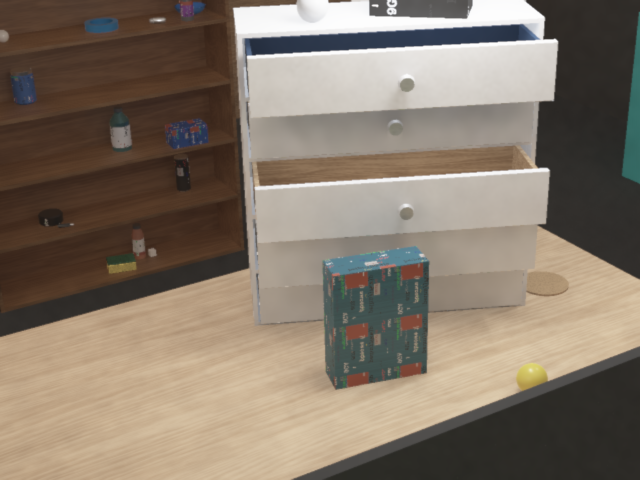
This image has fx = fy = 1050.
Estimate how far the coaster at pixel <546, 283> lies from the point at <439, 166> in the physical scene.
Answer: Around 0.35 m.
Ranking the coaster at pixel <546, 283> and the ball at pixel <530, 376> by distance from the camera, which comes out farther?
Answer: My answer is the coaster.
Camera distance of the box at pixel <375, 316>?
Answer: It's 1.75 m away.
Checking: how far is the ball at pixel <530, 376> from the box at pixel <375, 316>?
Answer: Looks like 0.27 m.
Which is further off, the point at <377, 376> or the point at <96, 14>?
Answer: It would be the point at <96, 14>.
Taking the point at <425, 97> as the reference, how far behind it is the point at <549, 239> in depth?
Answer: 0.59 m more distance.
